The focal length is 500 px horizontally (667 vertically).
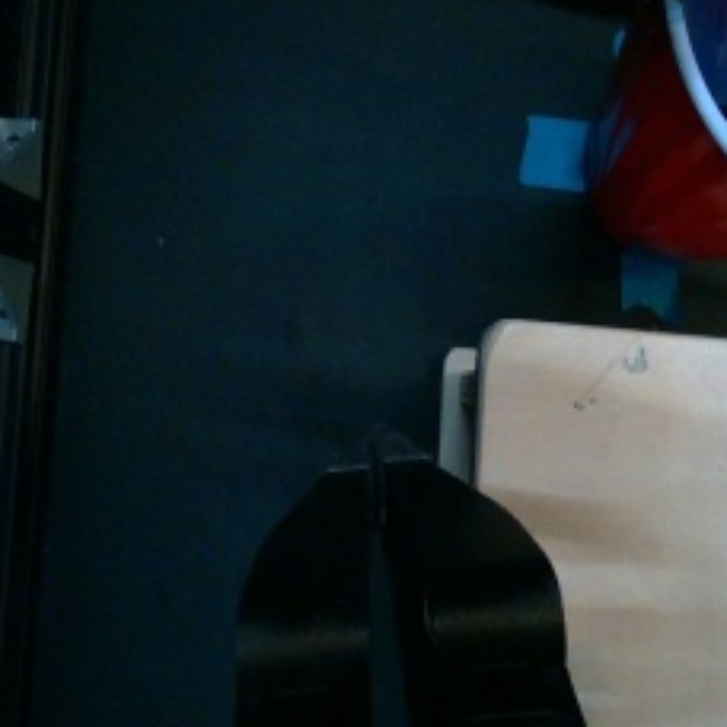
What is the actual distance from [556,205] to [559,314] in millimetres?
38

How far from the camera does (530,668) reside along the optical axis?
0.071 metres

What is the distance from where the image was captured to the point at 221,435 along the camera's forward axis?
0.239 meters

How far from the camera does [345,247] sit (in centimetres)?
23.7

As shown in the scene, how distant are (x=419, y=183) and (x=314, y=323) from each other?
7.0 cm

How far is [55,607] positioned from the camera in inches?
9.53

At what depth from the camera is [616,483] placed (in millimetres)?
140

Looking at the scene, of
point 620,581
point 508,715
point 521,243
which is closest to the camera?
point 508,715

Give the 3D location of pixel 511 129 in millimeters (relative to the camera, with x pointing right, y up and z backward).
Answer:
(70, 83, -235)

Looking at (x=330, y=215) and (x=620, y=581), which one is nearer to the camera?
(x=620, y=581)

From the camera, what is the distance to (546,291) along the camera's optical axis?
232mm

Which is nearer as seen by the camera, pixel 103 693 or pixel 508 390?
pixel 508 390

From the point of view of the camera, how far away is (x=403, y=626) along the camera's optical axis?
0.366ft

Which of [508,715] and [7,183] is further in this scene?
[7,183]

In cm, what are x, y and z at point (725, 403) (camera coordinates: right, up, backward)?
(10.3, -0.8, -13.9)

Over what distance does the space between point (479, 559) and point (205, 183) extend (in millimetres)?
209

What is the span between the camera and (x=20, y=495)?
0.239 m

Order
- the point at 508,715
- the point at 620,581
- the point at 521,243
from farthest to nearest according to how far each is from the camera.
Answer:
the point at 521,243 → the point at 620,581 → the point at 508,715

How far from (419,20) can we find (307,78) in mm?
57

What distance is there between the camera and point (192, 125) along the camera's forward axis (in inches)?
9.56

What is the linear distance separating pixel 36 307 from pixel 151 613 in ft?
0.413

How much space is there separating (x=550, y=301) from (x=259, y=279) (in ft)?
0.450

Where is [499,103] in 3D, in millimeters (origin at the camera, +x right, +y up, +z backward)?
(64, 92, -236)
